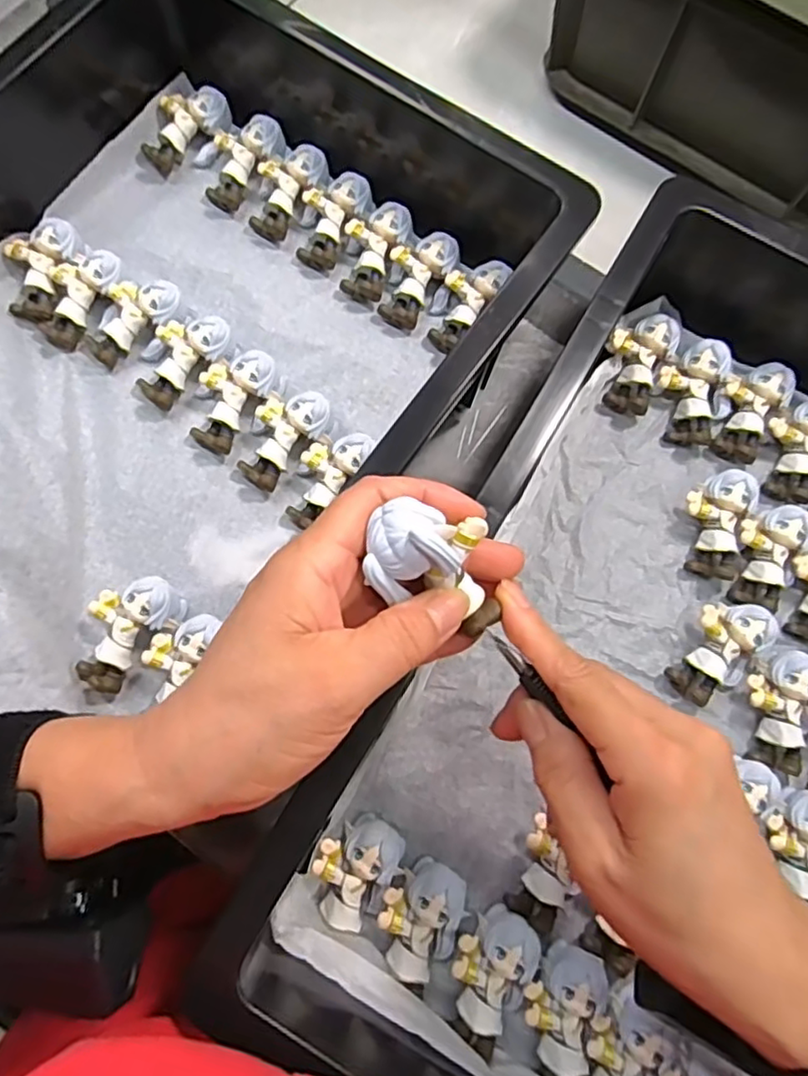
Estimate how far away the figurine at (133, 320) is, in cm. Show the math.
Edge pixels: (91, 355), (170, 282)
Actual span ≈ 6.4 cm
Apparent span = √((170 - 91)² + (355 - 282)²) = 108 px
Focal length ≈ 650 px
Distance from the camera = focal length · actual span / apparent span = 650 · 6.4 / 108 = 38.5 cm
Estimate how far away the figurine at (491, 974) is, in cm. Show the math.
Edge pixels: (521, 917), (461, 1037)
Actual span ≈ 6.4 cm
Apparent span = √((521 - 461)² + (1037 - 917)²) = 134 px
Distance from the camera = focal length · actual span / apparent span = 650 · 6.4 / 134 = 31.0 cm
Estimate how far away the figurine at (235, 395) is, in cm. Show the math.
Edge pixels: (261, 350), (200, 446)
Actual span ≈ 6.5 cm
Apparent span = √((261 - 200)² + (446 - 350)²) = 114 px
Distance from the camera = focal length · actual span / apparent span = 650 · 6.5 / 114 = 37.1 cm
